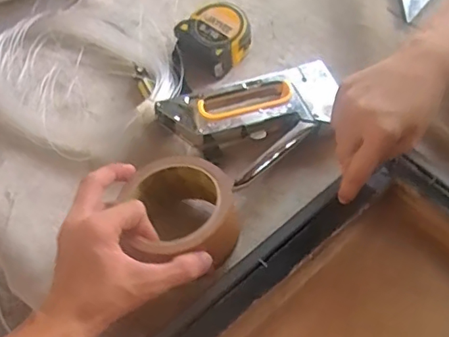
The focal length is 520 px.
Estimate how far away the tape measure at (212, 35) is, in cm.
54.2
